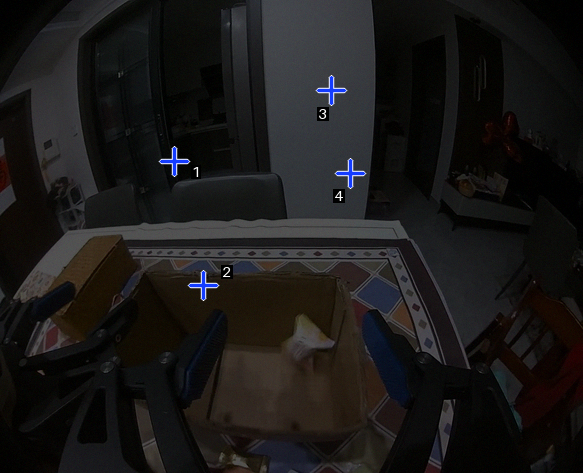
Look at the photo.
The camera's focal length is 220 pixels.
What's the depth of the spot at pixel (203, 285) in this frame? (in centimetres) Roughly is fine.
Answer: 23 cm.
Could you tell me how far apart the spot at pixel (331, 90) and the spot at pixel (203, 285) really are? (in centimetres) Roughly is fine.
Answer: 118 cm.
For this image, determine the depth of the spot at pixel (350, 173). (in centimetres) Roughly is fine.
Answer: 125 cm.
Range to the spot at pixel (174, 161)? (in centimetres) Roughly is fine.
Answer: 135 cm.
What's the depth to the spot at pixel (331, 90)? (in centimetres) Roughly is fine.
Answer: 95 cm.
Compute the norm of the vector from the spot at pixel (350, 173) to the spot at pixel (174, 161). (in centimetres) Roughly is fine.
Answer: 120 cm.
